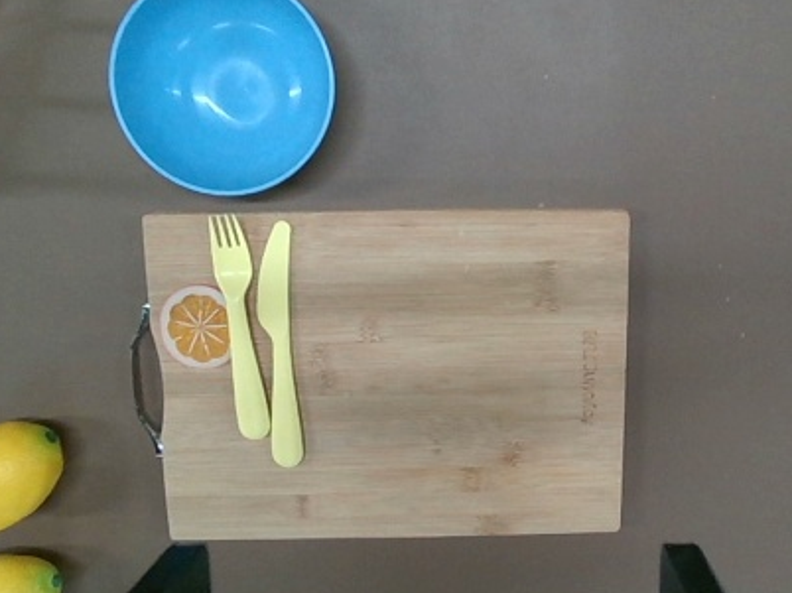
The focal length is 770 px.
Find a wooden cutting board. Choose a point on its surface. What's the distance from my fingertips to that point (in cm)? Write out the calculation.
Where the fingertips would meet: pixel (437, 561), depth ≈ 16.4 cm
Wooden cutting board: pixel (420, 375), depth ≈ 53.5 cm
Forward = object depth − fingertip depth = 53.5 − 16.4 = 37.1 cm
Right of the fingertips ≈ -3.5 cm
Down from the fingertips ≈ 1.0 cm
Total distance = √(forward² + right² + down²) = √(37.1² + (-3.5)² + 1.0²) = 37.3 cm
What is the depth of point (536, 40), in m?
0.511
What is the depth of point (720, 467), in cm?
56.7
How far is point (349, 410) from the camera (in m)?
0.538
